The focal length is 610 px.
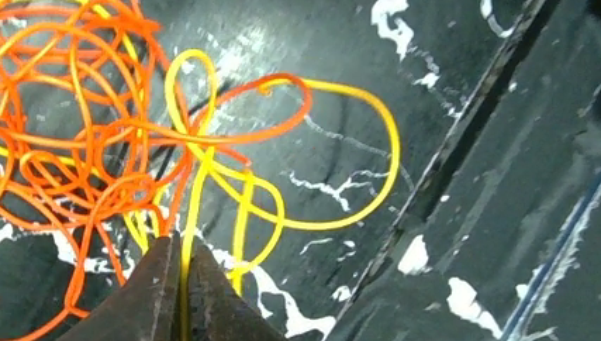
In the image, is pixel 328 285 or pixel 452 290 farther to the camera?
pixel 452 290

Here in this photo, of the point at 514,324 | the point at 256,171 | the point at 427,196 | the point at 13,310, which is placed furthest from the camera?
the point at 514,324

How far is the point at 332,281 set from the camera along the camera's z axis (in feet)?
0.793

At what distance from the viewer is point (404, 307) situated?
0.258 metres

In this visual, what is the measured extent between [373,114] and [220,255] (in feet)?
0.260

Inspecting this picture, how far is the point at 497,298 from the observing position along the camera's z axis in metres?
0.276

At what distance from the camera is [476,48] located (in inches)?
10.10

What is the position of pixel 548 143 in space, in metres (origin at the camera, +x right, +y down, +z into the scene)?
(0.102, -0.011, 0.278)

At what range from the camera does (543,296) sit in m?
0.284

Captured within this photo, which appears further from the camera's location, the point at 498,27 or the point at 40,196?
the point at 498,27

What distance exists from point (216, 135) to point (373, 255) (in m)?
0.081

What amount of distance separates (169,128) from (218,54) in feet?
0.104

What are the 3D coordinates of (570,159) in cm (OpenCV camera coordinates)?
(11.3, -0.4, 28.3)

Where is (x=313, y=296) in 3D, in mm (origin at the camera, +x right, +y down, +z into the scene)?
(4, 49, 239)

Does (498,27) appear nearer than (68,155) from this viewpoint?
No

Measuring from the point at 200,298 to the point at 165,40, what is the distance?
128mm

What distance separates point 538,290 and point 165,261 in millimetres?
209

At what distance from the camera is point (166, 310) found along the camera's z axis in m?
0.094

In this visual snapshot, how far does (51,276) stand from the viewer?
0.648ft

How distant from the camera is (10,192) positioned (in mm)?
189

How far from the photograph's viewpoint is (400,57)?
0.798 ft

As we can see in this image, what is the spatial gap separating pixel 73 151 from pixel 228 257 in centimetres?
6.9

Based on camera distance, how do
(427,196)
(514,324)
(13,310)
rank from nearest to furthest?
(13,310), (427,196), (514,324)
